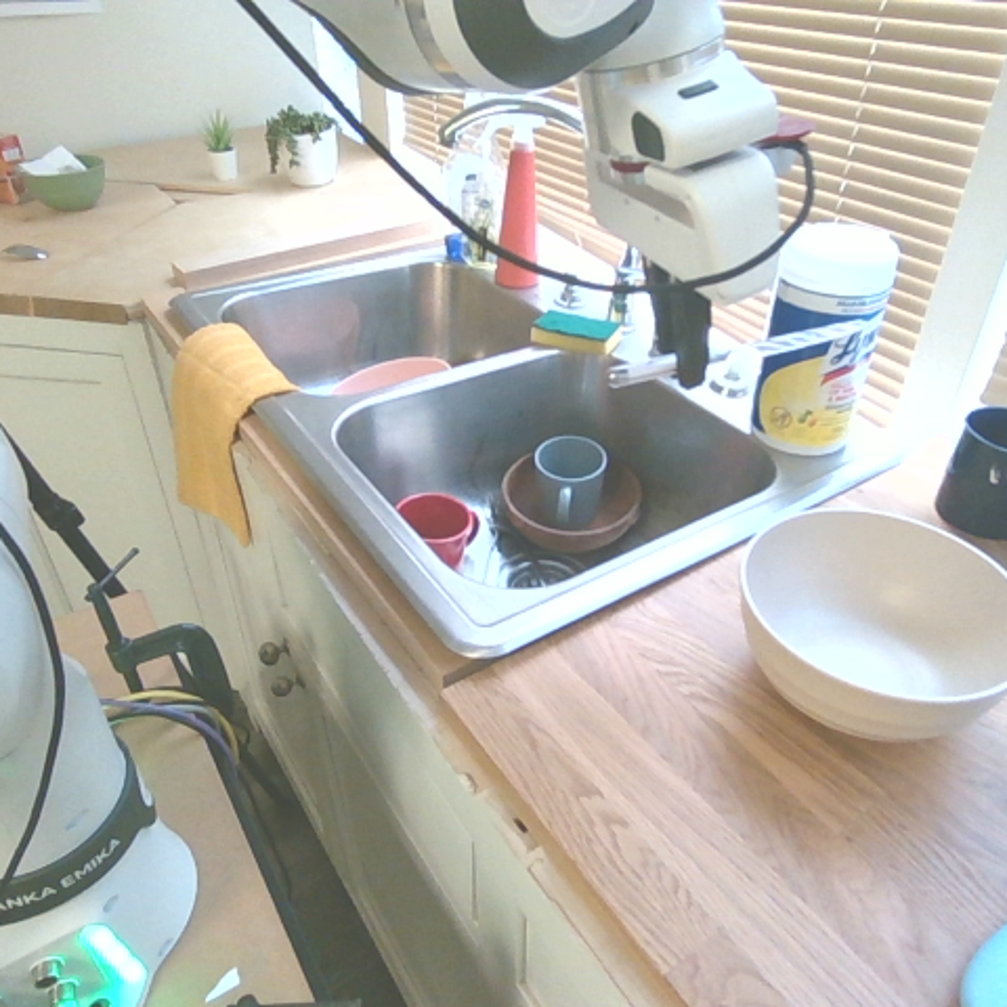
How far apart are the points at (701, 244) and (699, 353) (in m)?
0.12
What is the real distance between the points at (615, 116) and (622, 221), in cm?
10.7
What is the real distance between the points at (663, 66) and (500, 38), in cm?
10.9
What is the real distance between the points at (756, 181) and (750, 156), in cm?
1.4
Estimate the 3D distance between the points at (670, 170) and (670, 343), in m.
0.16
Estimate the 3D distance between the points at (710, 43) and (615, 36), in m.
0.08
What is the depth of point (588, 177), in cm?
59.6
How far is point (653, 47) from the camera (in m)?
0.44
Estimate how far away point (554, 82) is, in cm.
41.1
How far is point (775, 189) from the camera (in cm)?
44.3
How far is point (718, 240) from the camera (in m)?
0.45
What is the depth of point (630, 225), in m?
0.56
